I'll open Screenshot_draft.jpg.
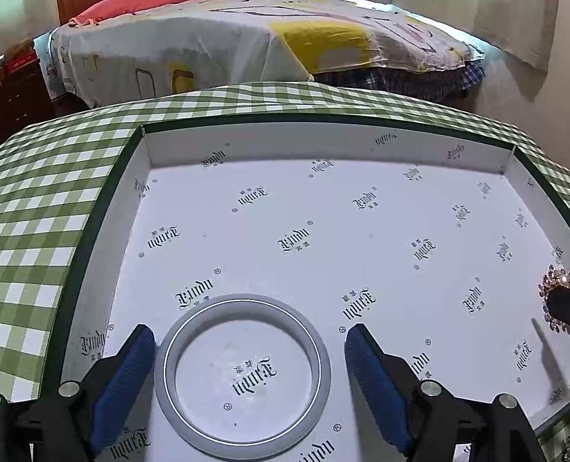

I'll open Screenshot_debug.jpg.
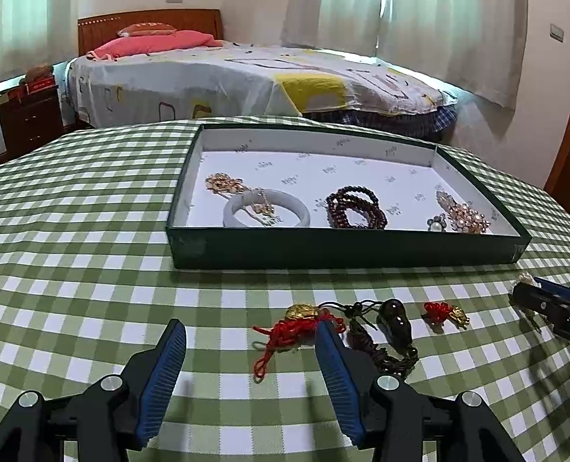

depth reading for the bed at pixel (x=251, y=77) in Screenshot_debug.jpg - 54 cm.
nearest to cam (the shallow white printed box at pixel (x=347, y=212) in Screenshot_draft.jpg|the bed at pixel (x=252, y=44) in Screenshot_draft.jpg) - The shallow white printed box.
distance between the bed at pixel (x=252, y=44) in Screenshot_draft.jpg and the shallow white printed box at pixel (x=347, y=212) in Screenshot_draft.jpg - 31 cm.
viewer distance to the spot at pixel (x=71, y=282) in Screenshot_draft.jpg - 9 cm.
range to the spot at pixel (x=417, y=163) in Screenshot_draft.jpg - 22 cm.
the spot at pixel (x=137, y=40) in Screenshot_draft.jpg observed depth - 53 cm.
